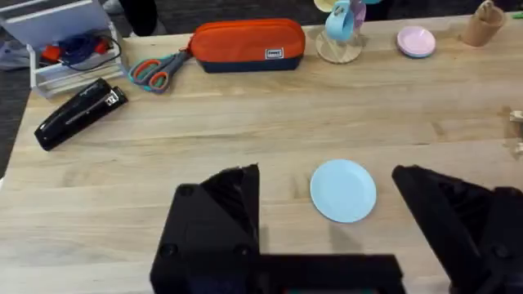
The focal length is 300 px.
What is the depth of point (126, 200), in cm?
54.4
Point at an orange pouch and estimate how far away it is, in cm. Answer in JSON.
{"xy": [248, 43], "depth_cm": 59.1}
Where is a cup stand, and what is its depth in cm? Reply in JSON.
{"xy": [339, 53], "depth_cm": 64.6}
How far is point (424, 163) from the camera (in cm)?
54.5
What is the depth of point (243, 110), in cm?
60.8
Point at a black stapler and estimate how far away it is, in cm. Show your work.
Position in the image: (80, 113)
Edges: (69, 99), (86, 126)
Apparent size = √((86 - 69)² + (126 - 99)²) = 32 px
Real size ≈ 6.2 cm
Depth = focal length × real size / apparent size = 300 × 6.2 / 32 = 58.1 cm
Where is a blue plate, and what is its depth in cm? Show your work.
Position in the image: (343, 189)
Edges: (310, 194), (376, 187)
Apparent size = √((376 - 310)² + (194 - 187)²) = 66 px
Real size ≈ 11.7 cm
Depth = focal length × real size / apparent size = 300 × 11.7 / 66 = 53.2 cm
